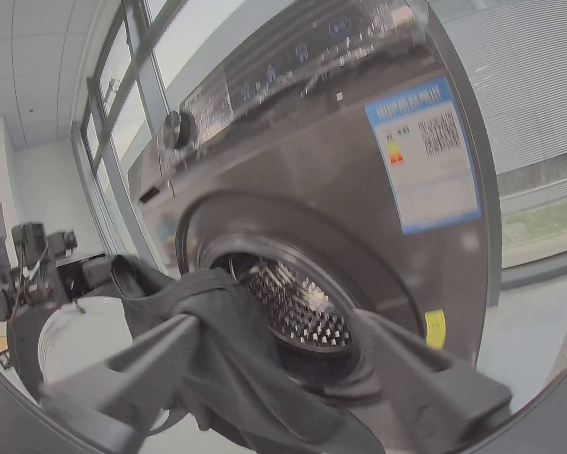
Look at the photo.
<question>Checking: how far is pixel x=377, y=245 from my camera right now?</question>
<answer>18.9 cm</answer>
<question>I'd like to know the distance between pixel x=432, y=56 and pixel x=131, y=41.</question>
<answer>204.8 cm</answer>
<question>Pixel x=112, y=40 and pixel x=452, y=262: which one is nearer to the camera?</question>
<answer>pixel x=452, y=262</answer>
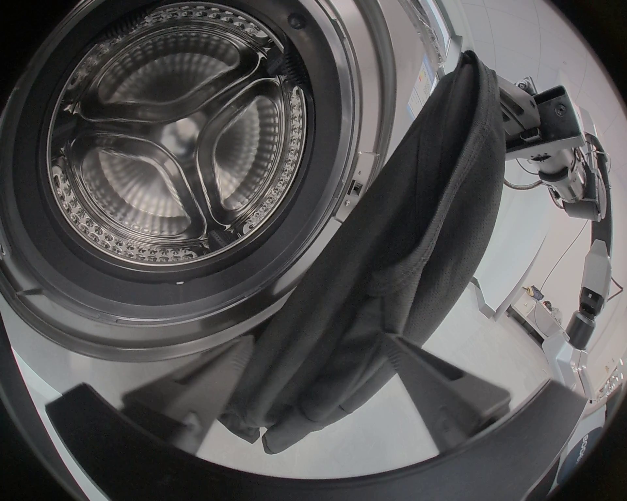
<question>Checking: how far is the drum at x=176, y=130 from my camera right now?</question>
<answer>22.7 cm</answer>
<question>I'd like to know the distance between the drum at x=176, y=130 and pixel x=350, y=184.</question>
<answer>34.6 cm</answer>
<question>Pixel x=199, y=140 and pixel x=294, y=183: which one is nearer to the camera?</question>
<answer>pixel x=294, y=183</answer>
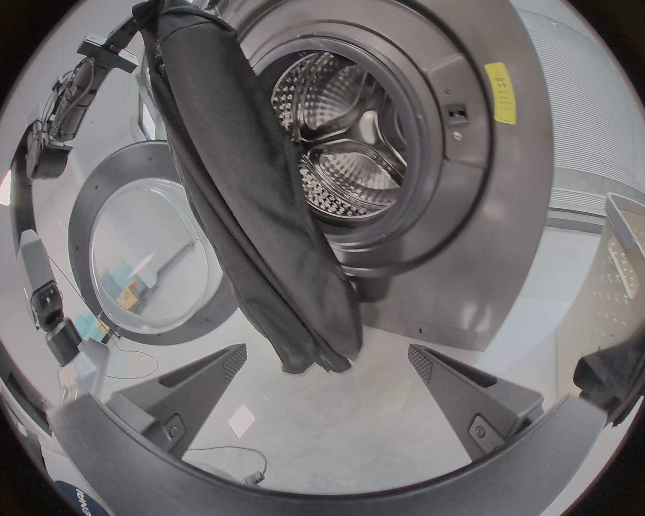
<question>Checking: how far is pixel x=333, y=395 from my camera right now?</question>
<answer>37.8 cm</answer>
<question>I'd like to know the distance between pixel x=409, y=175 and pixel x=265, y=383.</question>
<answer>63.9 cm</answer>
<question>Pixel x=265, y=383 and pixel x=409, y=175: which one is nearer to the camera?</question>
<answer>pixel x=409, y=175</answer>
